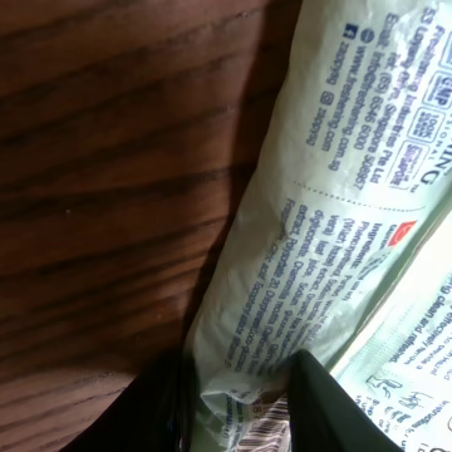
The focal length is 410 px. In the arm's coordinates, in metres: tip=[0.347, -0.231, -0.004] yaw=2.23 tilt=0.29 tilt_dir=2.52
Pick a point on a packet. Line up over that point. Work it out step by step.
Packet: at (383, 271)
Spot straight below the gripper: (231, 371)
Gap right in the picture ≈ 0.032 m
Gap up in the picture ≈ 0.025 m
Picture right, in the arm's axes = (cos(yaw), sin(yaw)) = (cos(2.23), sin(2.23)) = (-0.612, 0.790)
Picture up, in the arm's axes = (-sin(yaw), cos(yaw)) = (-0.790, -0.612)
Move = gap right × picture right + gap up × picture up = 0.032 × (-0.612, 0.790) + 0.025 × (-0.790, -0.612) = (-0.039, 0.010) m
Target = tip + move = (0.347, -0.231) + (-0.039, 0.010) = (0.308, -0.221) m
Distance to move = √((-0.039)² + 0.010²) = 0.040 m
Lined up before the move (within 0.02 m)? 0.040 ≥ 0.02, so no
